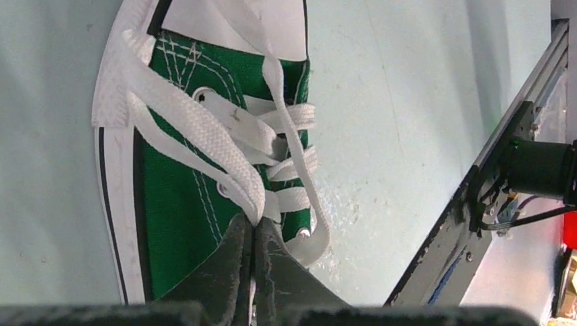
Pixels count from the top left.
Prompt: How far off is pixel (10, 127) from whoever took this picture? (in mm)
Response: 142

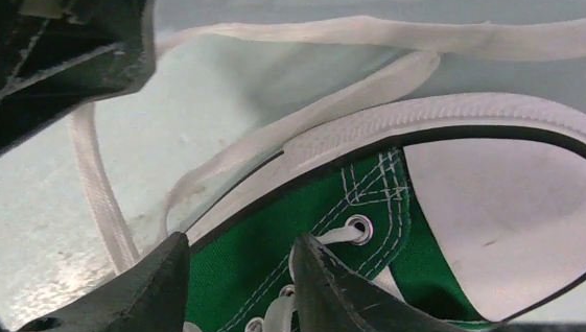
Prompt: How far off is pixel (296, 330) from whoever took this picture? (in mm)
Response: 152

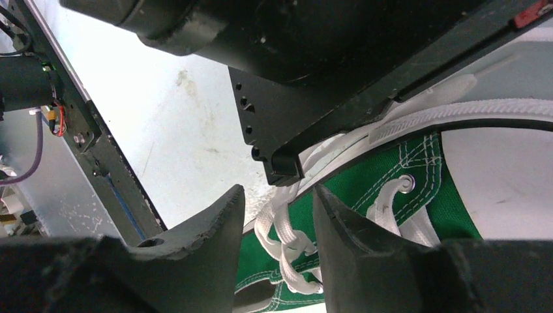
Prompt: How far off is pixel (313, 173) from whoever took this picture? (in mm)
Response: 192

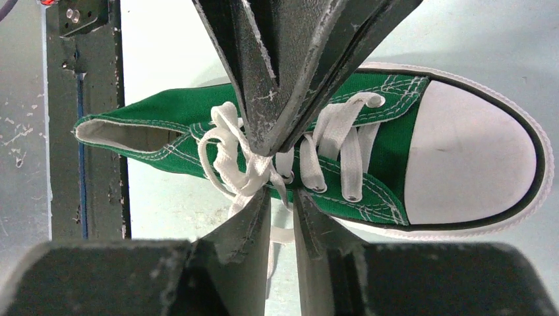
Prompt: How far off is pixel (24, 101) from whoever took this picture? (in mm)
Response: 352

